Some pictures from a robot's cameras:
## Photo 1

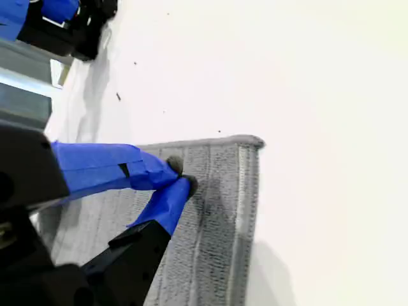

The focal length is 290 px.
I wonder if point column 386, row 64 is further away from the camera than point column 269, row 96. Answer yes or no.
No.
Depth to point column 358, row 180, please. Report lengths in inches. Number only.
3.9
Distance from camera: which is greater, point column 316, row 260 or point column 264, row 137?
point column 264, row 137
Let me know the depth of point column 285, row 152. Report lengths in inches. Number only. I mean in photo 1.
4.8
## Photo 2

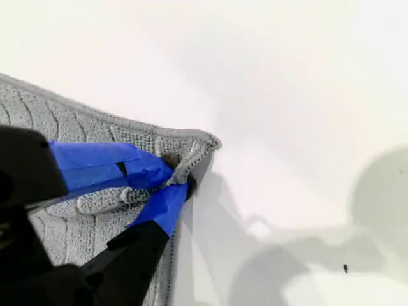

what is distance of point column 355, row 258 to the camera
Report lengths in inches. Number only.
4.8
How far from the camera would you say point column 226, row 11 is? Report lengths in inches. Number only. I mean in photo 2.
4.9
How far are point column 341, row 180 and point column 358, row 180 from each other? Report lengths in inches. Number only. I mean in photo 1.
0.2
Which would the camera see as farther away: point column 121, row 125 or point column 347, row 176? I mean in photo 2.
point column 121, row 125
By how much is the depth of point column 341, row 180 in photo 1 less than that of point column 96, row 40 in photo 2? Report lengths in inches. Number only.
1.7
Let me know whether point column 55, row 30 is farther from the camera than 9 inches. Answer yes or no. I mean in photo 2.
No.
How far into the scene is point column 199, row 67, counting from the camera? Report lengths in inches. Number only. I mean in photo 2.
5.1
